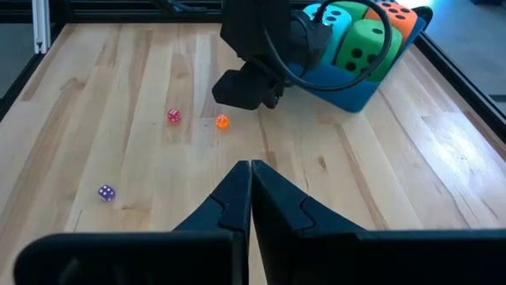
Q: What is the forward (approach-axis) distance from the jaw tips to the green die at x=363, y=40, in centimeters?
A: Something like 35.1 centimeters.
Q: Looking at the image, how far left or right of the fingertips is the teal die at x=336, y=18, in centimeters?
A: From here, 16.4 centimeters to the right.
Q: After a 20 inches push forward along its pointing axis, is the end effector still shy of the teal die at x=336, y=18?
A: No
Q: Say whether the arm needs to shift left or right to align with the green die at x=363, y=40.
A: That's right.
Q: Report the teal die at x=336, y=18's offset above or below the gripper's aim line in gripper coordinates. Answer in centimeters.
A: The gripper should go 6.4 centimeters up.
